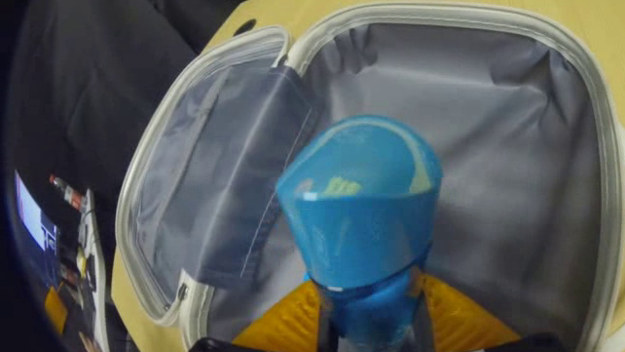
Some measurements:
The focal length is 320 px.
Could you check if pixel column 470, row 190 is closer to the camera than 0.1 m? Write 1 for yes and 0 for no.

0

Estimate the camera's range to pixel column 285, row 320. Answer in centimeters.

10.4 cm

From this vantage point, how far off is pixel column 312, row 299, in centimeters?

11.7 cm

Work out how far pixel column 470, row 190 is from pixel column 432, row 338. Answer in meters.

0.152 m

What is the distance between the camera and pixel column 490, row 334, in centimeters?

8.0 cm

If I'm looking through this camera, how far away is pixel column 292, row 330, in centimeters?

9.8 cm

